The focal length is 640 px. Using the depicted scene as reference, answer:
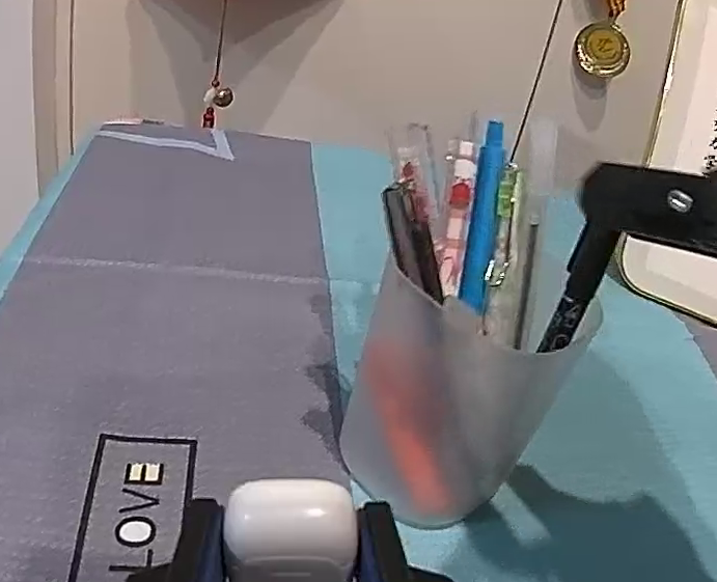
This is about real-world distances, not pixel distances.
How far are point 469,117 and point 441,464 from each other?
0.567 meters

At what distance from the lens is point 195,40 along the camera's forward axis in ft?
2.094

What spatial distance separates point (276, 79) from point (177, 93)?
4.41 inches

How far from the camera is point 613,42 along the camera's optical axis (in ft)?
2.095

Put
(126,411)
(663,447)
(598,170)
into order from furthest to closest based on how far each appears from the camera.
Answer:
(663,447) → (126,411) → (598,170)

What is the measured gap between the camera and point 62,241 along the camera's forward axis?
330 mm

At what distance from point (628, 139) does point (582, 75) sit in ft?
0.349

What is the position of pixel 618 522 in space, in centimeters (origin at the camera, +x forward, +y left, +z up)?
(25.6, -11.9, -10.0)

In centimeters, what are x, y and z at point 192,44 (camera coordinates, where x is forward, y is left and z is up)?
(64.1, 17.4, 27.3)

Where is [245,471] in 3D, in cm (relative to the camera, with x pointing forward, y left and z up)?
(23.7, 4.4, -7.0)

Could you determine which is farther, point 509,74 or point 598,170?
point 509,74

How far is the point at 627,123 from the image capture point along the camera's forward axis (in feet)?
2.343

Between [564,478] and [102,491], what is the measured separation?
19.9 centimetres

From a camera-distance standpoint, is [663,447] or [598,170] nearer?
[598,170]

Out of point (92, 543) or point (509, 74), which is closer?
point (92, 543)

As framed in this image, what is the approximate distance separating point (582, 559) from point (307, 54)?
57.7cm

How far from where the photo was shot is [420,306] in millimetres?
195

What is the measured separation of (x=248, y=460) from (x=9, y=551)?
0.100 metres

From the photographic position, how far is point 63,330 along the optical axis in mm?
275

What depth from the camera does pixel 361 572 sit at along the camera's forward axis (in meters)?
0.108

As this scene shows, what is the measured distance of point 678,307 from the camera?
420mm

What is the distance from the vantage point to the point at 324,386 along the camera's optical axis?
286 millimetres

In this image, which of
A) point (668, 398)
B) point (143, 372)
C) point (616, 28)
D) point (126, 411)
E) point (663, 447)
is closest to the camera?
point (126, 411)
